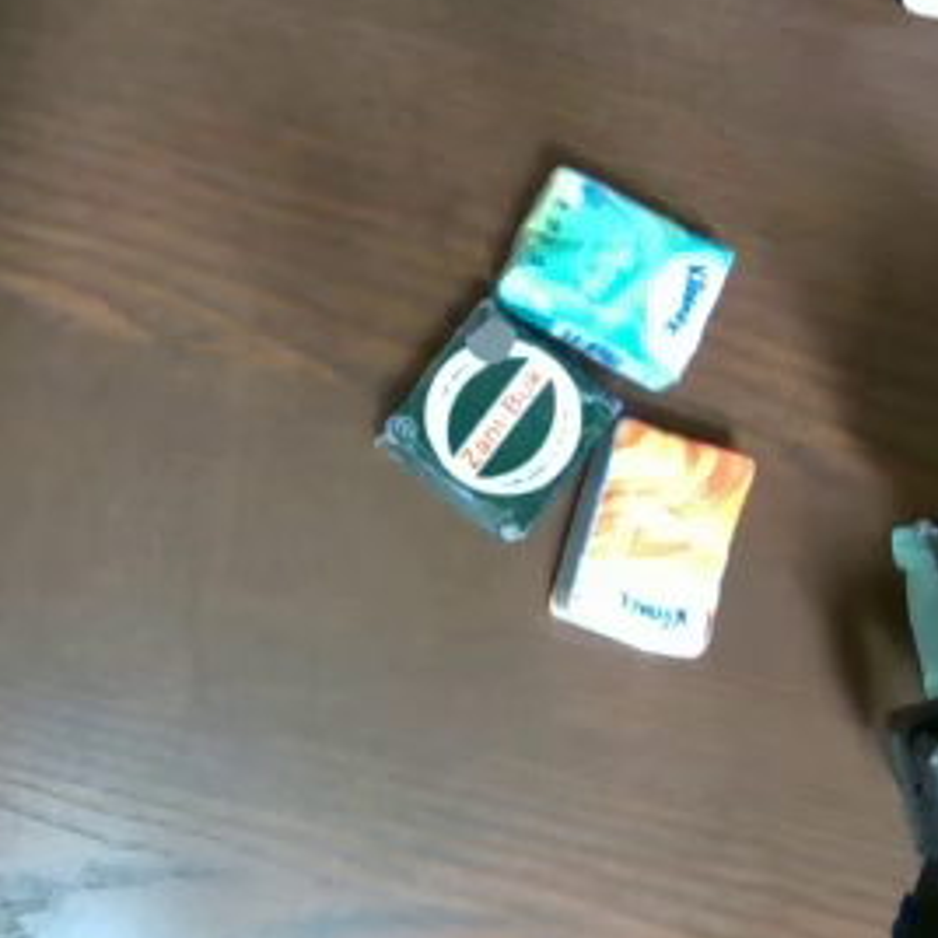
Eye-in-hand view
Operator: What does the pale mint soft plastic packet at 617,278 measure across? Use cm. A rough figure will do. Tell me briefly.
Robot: Something like 7 centimeters.
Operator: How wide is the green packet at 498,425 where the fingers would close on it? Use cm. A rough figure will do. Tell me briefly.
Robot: I'd estimate 6 centimeters.
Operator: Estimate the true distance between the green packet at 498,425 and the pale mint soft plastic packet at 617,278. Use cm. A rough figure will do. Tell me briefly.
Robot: Looks like 7 centimeters.
